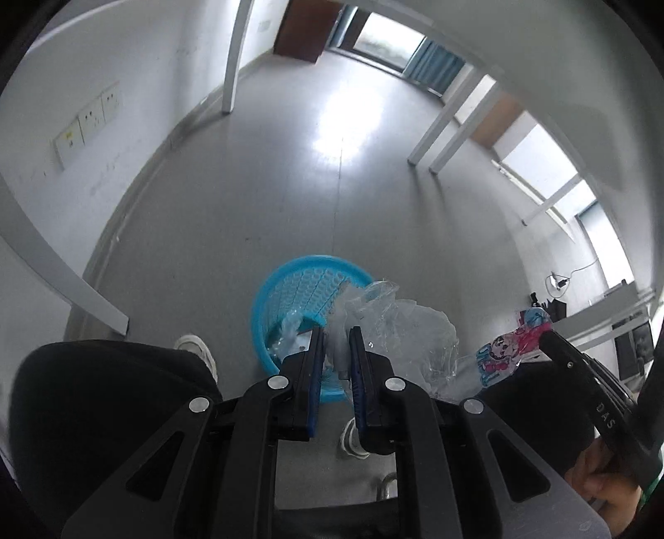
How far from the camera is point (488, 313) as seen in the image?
963 millimetres

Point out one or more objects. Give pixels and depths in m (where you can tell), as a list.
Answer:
- blue basket [299, 290]: 0.565 m
- crumpled clear plastic bag [398, 331]
- grey floor [332, 199]: 0.931 m
- colourful printed wrapper [506, 353]: 0.184 m

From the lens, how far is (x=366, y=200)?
994 millimetres

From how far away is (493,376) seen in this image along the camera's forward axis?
7.71 inches

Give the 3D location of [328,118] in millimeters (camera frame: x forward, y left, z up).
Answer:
(1223, 42, 865)

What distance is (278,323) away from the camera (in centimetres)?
63.8

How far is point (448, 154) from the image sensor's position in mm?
1183

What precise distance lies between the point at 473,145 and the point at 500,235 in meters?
1.230

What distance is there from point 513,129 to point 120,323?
3.106 meters

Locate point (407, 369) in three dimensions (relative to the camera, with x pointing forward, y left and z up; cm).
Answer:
(14.0, -4.3, -5.7)

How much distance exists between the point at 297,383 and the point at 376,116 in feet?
5.807

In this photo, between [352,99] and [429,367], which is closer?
[429,367]

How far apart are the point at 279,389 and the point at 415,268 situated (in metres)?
0.905

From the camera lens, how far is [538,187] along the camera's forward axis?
79.47 inches

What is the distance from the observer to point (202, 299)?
61.2cm

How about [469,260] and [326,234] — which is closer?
[326,234]

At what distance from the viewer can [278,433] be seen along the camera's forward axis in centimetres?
6.4

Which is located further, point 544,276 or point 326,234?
point 544,276
